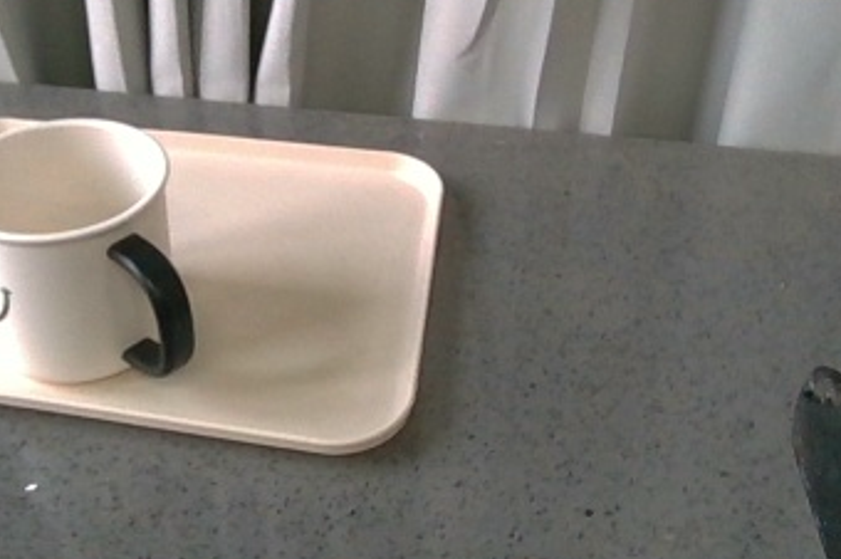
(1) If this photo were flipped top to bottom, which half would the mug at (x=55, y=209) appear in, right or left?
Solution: left
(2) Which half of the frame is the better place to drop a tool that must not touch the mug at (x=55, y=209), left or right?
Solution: right
